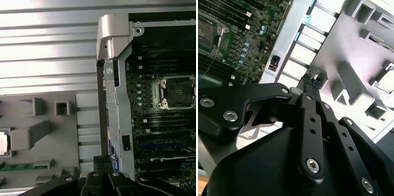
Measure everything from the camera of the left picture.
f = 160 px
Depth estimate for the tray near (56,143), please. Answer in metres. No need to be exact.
0.36
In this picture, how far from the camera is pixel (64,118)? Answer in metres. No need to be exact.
0.37
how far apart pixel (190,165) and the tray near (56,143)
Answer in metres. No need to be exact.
0.30
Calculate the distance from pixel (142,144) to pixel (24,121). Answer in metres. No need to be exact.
0.27
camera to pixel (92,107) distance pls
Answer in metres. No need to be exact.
0.38
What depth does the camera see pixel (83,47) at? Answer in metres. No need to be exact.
0.38
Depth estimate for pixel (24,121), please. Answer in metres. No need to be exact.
0.36
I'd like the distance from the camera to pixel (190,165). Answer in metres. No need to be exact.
0.36
